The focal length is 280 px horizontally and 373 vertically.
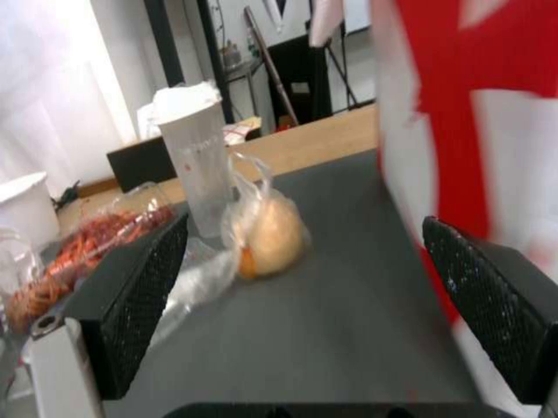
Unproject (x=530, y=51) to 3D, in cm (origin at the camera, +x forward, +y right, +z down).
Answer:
(9.3, 8.3, -4.0)

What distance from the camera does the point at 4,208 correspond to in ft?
1.524

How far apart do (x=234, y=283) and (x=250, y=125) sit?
1.057 m

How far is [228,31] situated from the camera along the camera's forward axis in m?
2.477

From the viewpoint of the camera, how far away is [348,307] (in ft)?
0.814

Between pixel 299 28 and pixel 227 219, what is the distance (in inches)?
97.16

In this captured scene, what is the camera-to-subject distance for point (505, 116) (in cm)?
11.0

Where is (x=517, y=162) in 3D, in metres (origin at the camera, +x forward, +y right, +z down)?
(0.108, 0.092, -0.014)

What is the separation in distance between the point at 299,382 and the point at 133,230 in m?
0.326

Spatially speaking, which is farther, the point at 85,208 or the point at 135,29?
the point at 135,29

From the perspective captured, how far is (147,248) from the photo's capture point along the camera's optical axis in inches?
3.75

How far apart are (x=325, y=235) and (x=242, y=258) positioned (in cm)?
10.3

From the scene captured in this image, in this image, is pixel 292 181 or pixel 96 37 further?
pixel 96 37

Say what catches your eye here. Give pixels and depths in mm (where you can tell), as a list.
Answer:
- white-lidded cup (194, 168): 372 mm
- knotted clear bag (271, 235)

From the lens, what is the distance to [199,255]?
36.6 cm

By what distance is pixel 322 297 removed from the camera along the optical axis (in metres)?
0.267

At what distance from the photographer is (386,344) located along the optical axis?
8.22 inches

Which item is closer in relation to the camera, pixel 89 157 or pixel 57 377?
pixel 57 377
